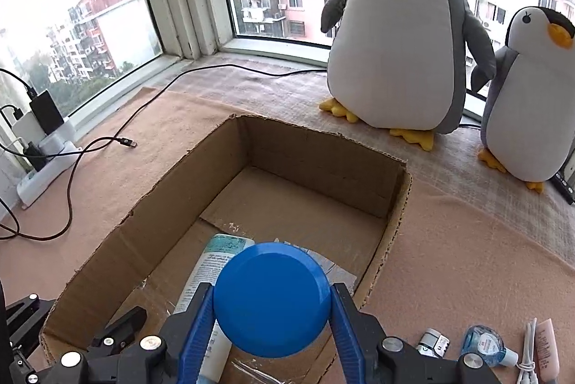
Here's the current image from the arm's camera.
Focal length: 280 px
[request] Not the length, the width: how wide is the round blue lid-like container near <273, 292>?
[reply] 4.6 centimetres
[request] Distance from camera: which is greater, the round blue lid-like container near <273, 292> or the white lotion bottle near <222, 246>?
[reply] the white lotion bottle
[request] Depth estimate for the cardboard box near <260, 179>, please.
[reply] 27.4 centimetres
